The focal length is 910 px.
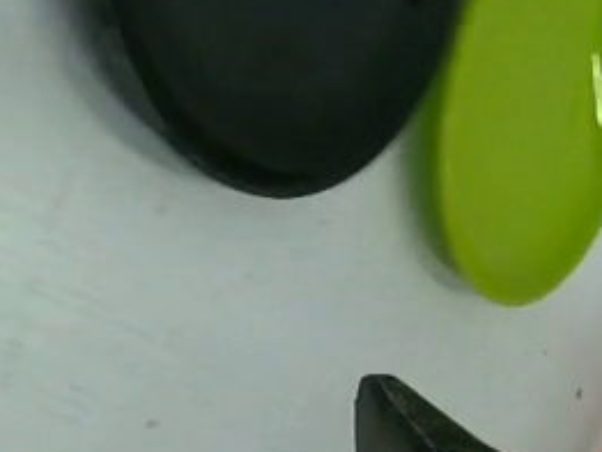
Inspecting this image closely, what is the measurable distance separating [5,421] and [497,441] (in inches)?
10.52

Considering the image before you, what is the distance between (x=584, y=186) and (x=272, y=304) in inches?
7.47

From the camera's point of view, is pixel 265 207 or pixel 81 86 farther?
pixel 265 207

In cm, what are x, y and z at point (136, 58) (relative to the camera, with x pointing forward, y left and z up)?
(21.6, 3.9, 4.0)

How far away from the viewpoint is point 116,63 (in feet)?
0.71

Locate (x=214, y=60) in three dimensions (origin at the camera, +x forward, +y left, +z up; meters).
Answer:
(0.240, 0.023, 0.043)

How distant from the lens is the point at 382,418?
12.5cm

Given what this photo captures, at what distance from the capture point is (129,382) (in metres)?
0.25

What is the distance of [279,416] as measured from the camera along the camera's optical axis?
0.30 m

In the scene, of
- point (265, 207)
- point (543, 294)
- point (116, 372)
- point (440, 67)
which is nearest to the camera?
point (116, 372)

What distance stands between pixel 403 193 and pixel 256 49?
101 millimetres

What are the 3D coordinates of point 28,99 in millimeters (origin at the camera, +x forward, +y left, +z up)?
(209, 64, 30)

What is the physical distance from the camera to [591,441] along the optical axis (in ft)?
1.66

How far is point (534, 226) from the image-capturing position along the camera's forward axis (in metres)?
0.39

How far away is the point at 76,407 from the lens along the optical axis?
0.23 metres

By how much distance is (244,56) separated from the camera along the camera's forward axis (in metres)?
0.25

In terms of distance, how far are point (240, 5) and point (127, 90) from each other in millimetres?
42

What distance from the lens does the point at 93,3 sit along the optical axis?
0.21 metres

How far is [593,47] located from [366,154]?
164 millimetres

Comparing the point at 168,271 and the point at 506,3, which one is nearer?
the point at 168,271

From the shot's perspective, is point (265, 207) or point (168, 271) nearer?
point (168, 271)

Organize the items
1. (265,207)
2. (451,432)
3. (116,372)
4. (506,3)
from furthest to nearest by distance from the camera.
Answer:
1. (506,3)
2. (265,207)
3. (116,372)
4. (451,432)

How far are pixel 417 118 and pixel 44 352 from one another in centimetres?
16.3
